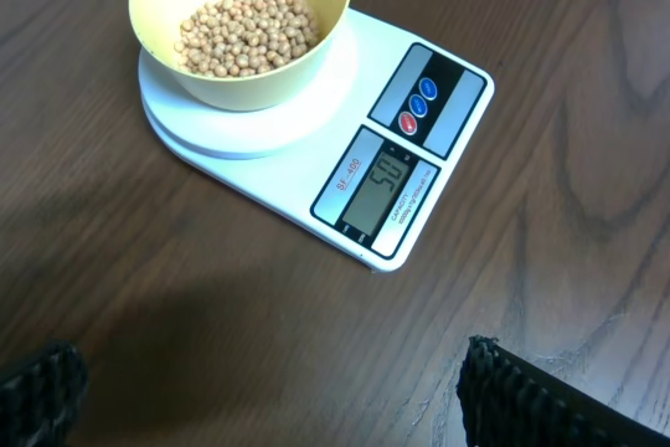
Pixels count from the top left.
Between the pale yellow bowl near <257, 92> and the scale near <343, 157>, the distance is 0.07 m.
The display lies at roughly 0.24 m from the camera.
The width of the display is 0.02 m.
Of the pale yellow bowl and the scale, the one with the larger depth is the scale.
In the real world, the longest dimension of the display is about 0.05 m.
